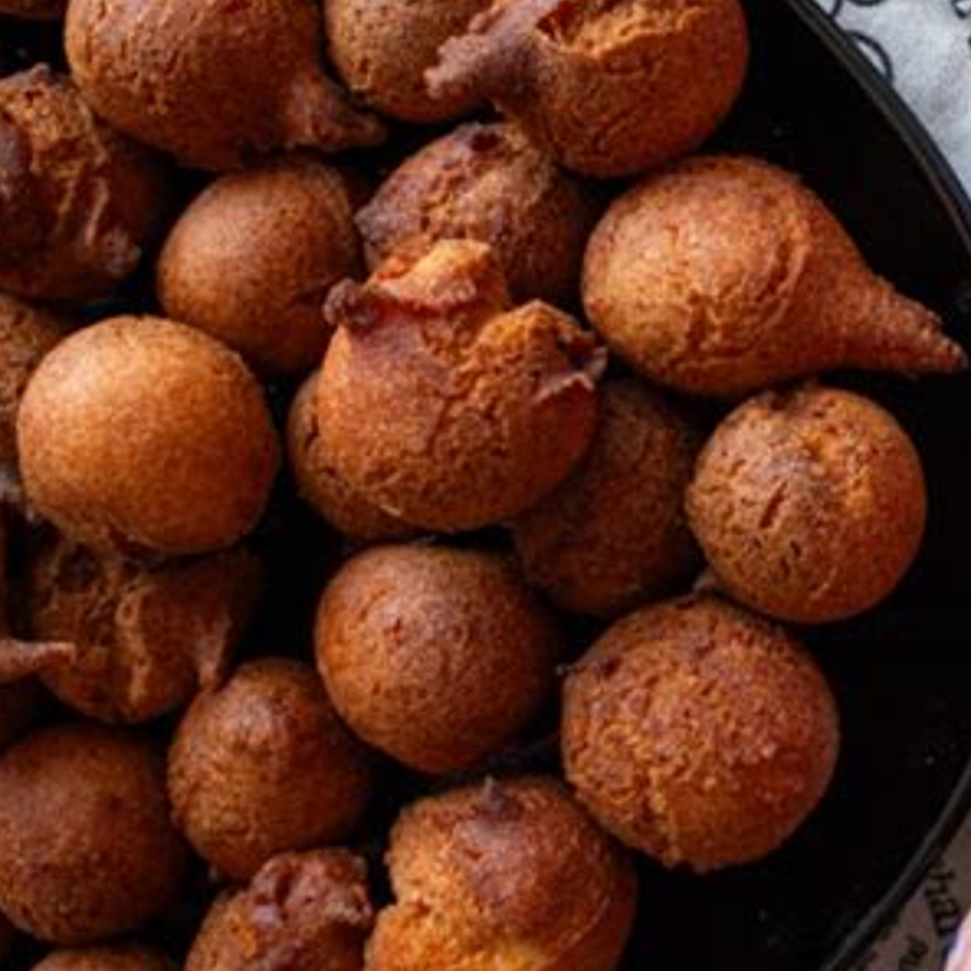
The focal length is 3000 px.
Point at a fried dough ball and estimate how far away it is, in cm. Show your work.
Pixel: (746, 287)
Opposite edges: (592, 244), (966, 359)
Span in the image = √((966 - 592)² + (359 - 244)²) = 391 px
Physical span ≈ 5.7 cm
Depth = focal length · physical span / span in the image = 3000 · 5.7 / 391 = 43.7 cm
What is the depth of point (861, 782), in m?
0.47
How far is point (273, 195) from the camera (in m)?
0.45
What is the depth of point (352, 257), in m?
0.45
